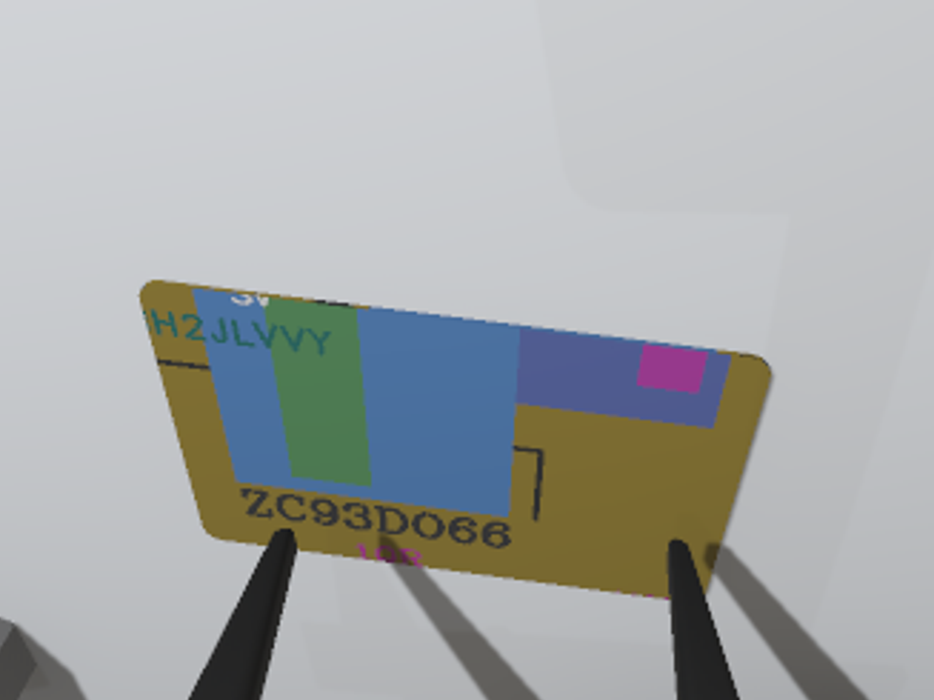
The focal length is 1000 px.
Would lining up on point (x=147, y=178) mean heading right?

no

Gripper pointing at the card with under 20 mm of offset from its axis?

yes

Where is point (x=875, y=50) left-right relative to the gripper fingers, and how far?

43 mm to the right

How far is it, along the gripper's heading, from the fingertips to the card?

13 mm

